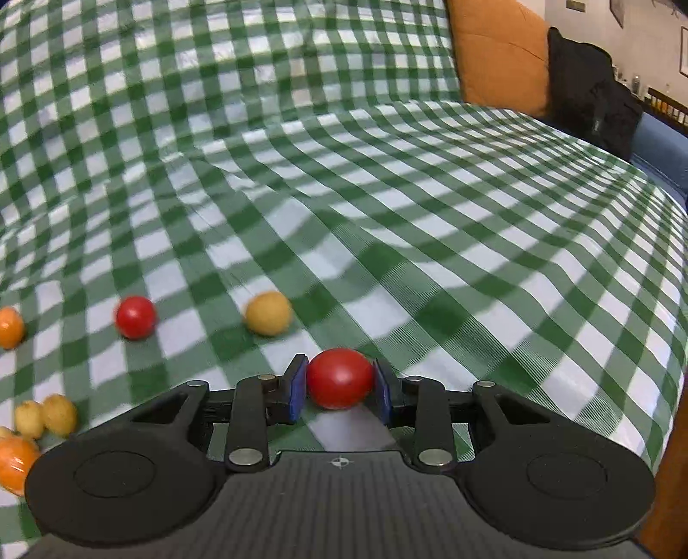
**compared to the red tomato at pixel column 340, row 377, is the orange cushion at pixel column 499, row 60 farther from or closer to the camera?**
farther

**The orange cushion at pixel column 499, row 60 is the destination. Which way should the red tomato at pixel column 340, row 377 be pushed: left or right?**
right

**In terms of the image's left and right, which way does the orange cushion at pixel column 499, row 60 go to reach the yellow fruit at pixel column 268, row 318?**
left

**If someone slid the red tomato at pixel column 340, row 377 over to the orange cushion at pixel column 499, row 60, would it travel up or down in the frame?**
up

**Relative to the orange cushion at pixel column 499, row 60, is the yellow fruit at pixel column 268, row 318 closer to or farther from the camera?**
closer

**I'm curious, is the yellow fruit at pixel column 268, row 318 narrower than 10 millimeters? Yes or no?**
No.

